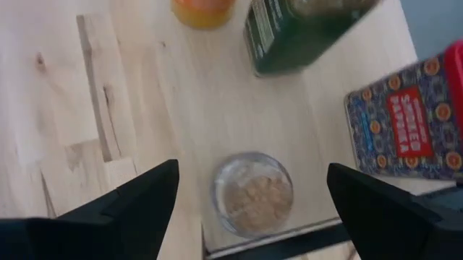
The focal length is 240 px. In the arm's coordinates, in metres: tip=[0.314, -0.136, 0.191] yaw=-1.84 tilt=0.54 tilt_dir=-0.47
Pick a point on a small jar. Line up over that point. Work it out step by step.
Small jar: at (252, 194)
Where the gripper would land: (255, 171)
Gap right in the image: about -0.003 m
Gap up in the image: about -0.009 m
Image right, in the arm's axes = (cos(yaw), sin(yaw)) = (cos(-1.84), sin(-1.84)) = (-0.266, -0.964)
Image up, in the arm's axes = (-sin(yaw), cos(yaw)) = (0.964, -0.266)
Move = gap right * image right + gap up * image up = -0.003 * (-0.266, -0.964) + (-0.009) * (0.964, -0.266) = (-0.008, 0.005) m
New position = tip + move = (0.314, -0.136) + (-0.008, 0.005) = (0.306, -0.131) m
Distance to move = sqrt((-0.008)^2 + 0.005^2) = 0.009 m
Lined up before the move (within 0.02 m)? 0.009 < 0.02, so yes
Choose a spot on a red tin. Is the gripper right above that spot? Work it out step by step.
Red tin: at (409, 119)
Where the gripper would land: (255, 171)
Gap right in the image: about 0.086 m
Gap up in the image: about 0.029 m
Image right, in the arm's axes = (cos(yaw), sin(yaw)) = (cos(-1.84), sin(-1.84)) = (-0.266, -0.964)
Image up, in the arm's axes = (-sin(yaw), cos(yaw)) = (0.964, -0.266)
Move = gap right * image right + gap up * image up = 0.086 * (-0.266, -0.964) + 0.029 * (0.964, -0.266) = (0.005, -0.091) m
New position = tip + move = (0.314, -0.136) + (0.005, -0.091) = (0.319, -0.227) m
Distance to move = sqrt(0.005^2 + (-0.091)^2) = 0.091 m
Lined up (within 0.02 m)? 0.091 >= 0.02, so no
